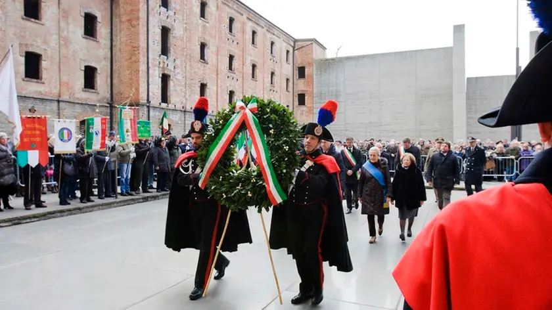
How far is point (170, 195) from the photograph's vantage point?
5.31 metres

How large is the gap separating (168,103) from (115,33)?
5154mm

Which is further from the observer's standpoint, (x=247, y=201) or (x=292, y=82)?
(x=292, y=82)

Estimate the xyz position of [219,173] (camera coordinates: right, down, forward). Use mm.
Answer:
(-722, 238, 4863)

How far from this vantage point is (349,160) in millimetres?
11852

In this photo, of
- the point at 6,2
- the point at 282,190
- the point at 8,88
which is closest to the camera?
the point at 282,190

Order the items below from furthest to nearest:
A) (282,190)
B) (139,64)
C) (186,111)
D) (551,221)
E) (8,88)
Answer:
(186,111) > (139,64) > (8,88) > (282,190) > (551,221)

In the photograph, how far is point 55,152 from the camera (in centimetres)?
1145

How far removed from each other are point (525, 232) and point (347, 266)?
388cm

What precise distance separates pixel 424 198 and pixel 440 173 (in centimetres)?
205

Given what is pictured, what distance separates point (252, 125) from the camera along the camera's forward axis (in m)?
4.77

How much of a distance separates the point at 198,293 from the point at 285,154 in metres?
2.06

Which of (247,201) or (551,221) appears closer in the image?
(551,221)

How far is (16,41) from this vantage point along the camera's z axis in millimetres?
17641

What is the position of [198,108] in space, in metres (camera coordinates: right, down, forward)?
(-1.10, -0.65, 5.39)

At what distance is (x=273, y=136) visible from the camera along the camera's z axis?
4.86 metres

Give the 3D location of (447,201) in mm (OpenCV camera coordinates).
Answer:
(4459, 1202, 9938)

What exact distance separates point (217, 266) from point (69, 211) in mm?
6874

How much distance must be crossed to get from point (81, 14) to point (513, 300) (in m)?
24.3

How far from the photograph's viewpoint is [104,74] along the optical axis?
73.9ft

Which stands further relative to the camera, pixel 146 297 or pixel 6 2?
pixel 6 2

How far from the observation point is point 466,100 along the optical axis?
3198cm

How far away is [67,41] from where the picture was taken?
20188 mm
